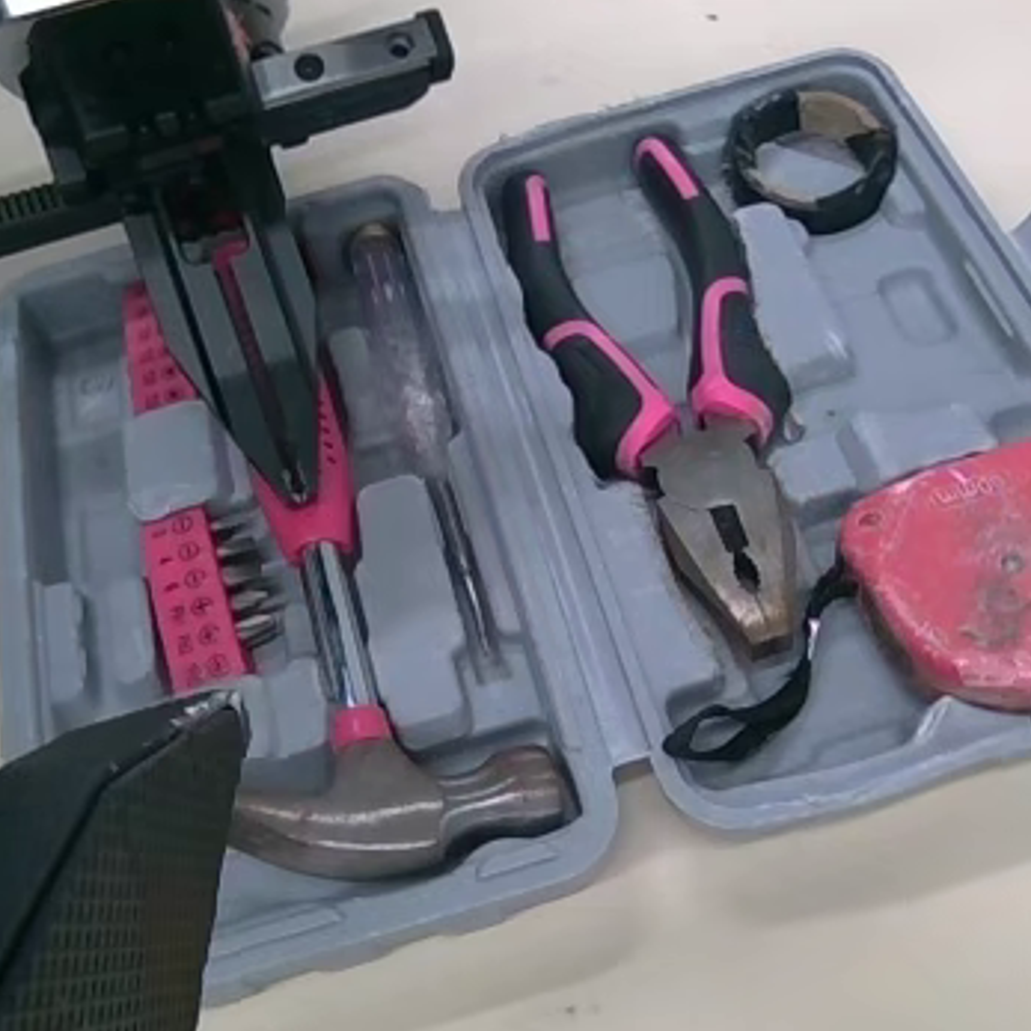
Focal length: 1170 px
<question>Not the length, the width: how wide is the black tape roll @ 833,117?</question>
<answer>4.2 cm</answer>
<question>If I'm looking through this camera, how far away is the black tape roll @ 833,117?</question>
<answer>31.1 cm</answer>
